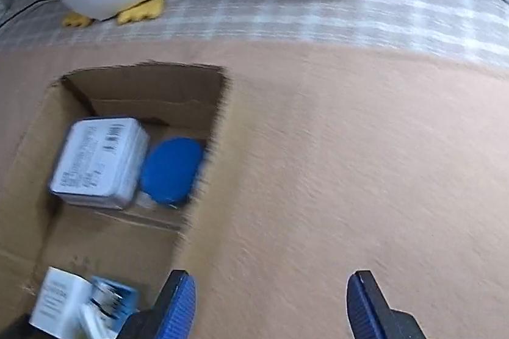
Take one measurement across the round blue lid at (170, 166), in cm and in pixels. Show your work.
Actual size: about 4.8 cm
Edge pixels: (158, 202), (181, 137)
Apparent size = sqrt((181 - 158)^2 + (202 - 137)^2) = 69 px
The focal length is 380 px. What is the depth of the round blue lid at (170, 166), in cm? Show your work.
Depth = focal length * actual size / apparent size = 380 * 4.8 / 69 = 26.4 cm
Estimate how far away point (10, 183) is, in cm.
24.0
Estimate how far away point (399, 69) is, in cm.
27.5
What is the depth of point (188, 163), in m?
0.25
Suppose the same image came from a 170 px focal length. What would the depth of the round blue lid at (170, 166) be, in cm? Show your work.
Depth = focal length * actual size / apparent size = 170 * 4.8 / 69 = 11.8 cm
